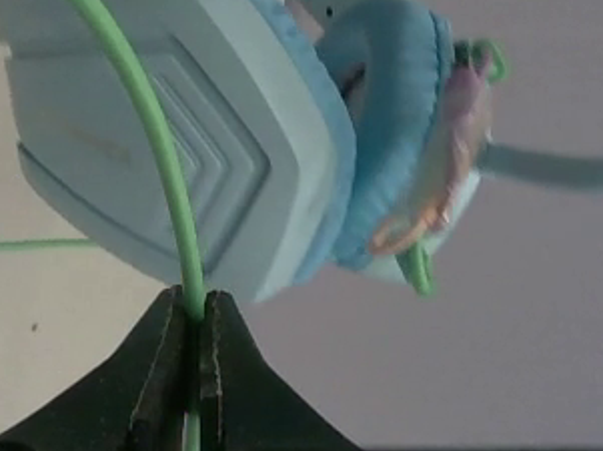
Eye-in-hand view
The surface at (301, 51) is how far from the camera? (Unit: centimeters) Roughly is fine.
About 22 centimeters.
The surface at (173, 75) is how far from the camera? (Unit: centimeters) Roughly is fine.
About 21 centimeters.
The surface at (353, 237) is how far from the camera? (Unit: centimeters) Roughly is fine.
About 24 centimeters.
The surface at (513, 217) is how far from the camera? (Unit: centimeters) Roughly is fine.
About 67 centimeters.
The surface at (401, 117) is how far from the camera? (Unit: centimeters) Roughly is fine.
About 25 centimeters.
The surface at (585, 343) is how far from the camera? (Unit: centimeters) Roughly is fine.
About 63 centimeters.
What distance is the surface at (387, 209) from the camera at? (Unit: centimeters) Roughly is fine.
About 23 centimeters.
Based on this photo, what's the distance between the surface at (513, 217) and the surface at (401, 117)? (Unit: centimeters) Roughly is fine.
About 45 centimeters.
